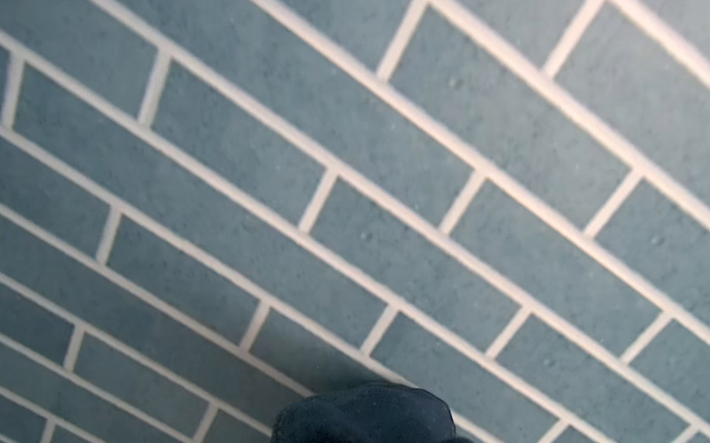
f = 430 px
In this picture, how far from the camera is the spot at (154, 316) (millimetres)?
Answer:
Looks like 261 mm.
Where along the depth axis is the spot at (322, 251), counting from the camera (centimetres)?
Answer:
Roughly 23.3 cm from the viewpoint.
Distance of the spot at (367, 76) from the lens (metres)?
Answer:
Somewhere near 0.211 m.
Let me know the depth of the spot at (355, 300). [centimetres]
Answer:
Maybe 23.5 cm.
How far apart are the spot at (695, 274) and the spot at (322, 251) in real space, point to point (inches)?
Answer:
About 7.6 in apart.
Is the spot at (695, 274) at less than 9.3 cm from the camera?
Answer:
no
